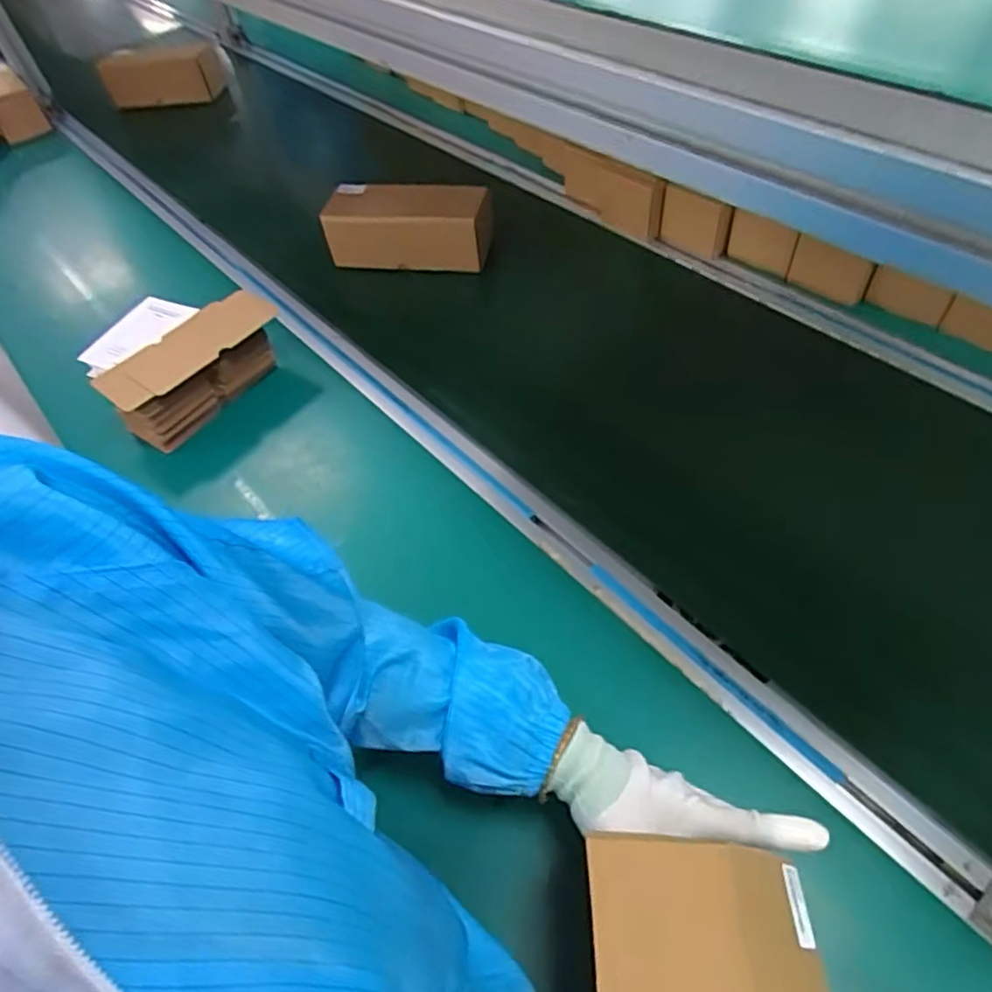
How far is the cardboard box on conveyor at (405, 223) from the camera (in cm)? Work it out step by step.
Endpoints: (320, 223), (492, 229)
Actual size: about 24.4 cm
Size in pixels = sqrt((492 - 320)^2 + (229 - 223)^2) = 172 px
Focal length: about 650 px
Distance from the camera = focal length * actual size / size in pixels = 650 * 24.4 / 172 = 92.2 cm
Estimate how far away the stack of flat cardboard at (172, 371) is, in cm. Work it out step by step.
Endpoints: (113, 407), (276, 309)
Actual size: about 22.5 cm
Size in pixels = sqrt((276 - 113)^2 + (407 - 309)^2) = 190 px
Distance from the camera = focal length * actual size / size in pixels = 650 * 22.5 / 190 = 77.0 cm
